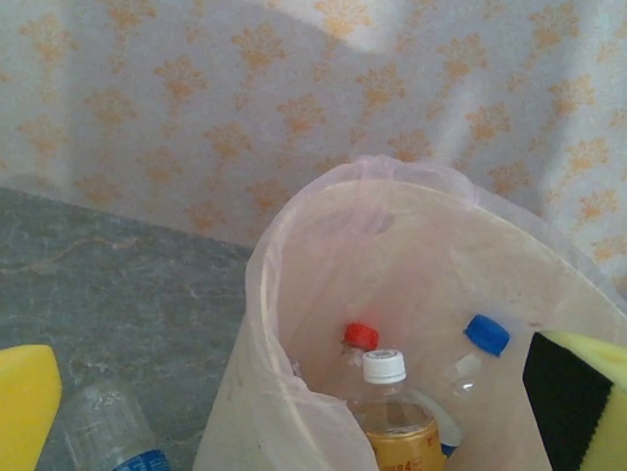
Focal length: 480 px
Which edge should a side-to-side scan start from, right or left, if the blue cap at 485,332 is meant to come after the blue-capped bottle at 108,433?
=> Left.
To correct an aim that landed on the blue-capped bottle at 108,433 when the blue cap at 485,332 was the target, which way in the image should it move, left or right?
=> Right.
